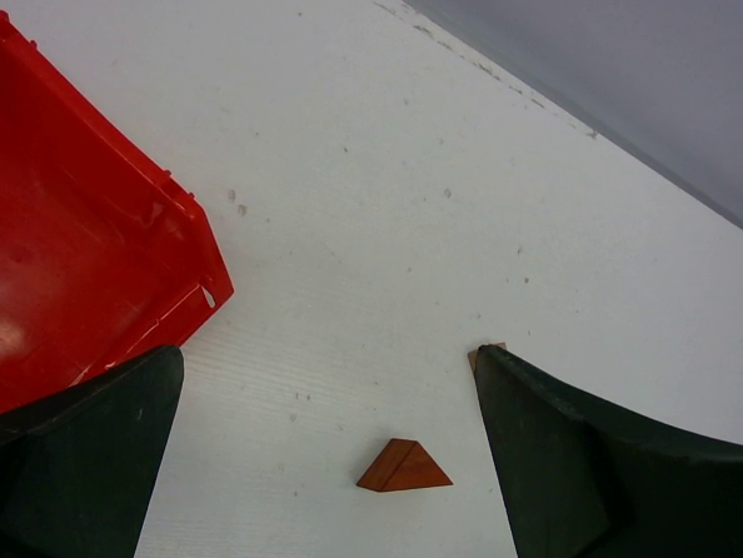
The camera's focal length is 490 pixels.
Would swinging the camera left bring the red plastic bin at <83, 263> closer to the middle of the image? Yes
If someone said the camera shows the dark reddish-brown triangle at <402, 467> on the gripper's left, would you disagree or agree? Disagree
